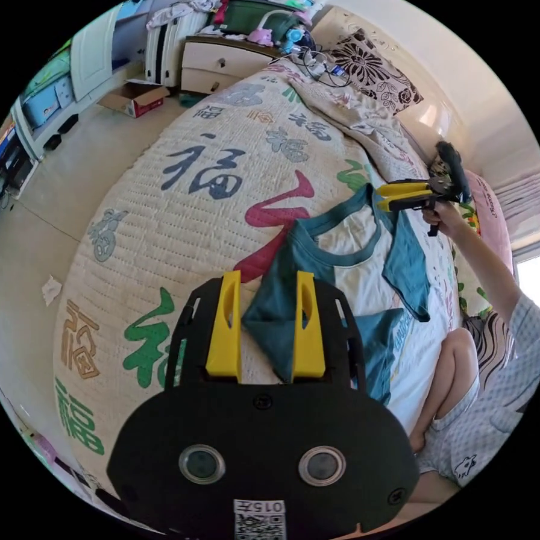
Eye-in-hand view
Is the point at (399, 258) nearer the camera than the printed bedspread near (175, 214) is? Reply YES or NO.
NO
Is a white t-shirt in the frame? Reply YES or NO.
YES
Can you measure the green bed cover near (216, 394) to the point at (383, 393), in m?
I don't see a green bed cover.
